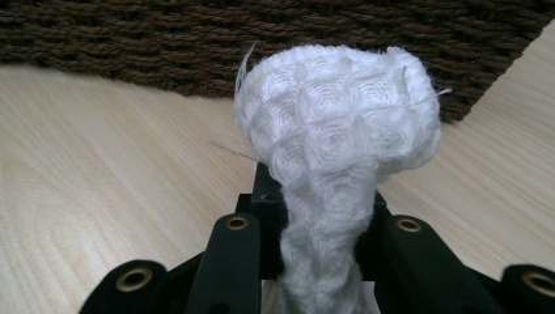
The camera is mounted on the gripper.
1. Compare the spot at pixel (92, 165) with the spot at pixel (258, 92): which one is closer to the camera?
spot at pixel (258, 92)
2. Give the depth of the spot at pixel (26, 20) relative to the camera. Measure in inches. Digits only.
6.1
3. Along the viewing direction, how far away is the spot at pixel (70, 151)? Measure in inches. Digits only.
6.4
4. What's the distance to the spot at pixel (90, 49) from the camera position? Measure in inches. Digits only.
6.5
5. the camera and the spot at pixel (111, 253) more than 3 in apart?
yes
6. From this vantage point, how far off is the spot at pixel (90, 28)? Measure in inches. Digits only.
6.1
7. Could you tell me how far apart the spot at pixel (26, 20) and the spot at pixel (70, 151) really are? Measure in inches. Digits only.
2.9
